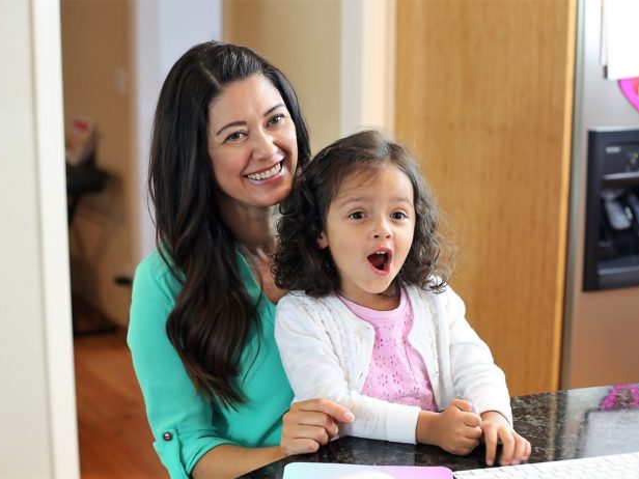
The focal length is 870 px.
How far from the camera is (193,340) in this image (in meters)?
1.40

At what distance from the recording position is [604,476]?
40.8 inches

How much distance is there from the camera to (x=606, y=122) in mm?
2488

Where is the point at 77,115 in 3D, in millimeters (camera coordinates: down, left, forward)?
(-742, 1449, 5233)

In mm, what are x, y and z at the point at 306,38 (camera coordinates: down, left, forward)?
(-755, 49, 3290)

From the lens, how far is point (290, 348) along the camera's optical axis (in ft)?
4.25

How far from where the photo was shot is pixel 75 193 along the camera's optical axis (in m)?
4.72

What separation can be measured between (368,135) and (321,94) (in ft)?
6.15

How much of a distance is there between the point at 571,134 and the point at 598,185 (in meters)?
0.16

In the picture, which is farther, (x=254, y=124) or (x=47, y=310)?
(x=47, y=310)

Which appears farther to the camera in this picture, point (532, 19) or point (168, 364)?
point (532, 19)

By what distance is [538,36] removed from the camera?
252cm

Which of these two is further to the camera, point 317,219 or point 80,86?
point 80,86

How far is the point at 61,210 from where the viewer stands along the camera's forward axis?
2452 mm

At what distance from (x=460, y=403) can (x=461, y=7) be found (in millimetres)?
1903

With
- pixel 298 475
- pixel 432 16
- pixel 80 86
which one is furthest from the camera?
pixel 80 86

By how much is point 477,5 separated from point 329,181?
62.1 inches

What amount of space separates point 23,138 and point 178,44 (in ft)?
6.59

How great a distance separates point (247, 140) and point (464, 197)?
1.51 m

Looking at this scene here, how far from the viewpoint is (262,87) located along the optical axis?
4.85 ft

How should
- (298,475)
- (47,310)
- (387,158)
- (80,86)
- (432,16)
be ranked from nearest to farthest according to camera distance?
(298,475), (387,158), (47,310), (432,16), (80,86)

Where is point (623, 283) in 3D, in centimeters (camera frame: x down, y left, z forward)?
(13, -90, 258)

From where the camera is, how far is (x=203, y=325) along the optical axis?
140cm
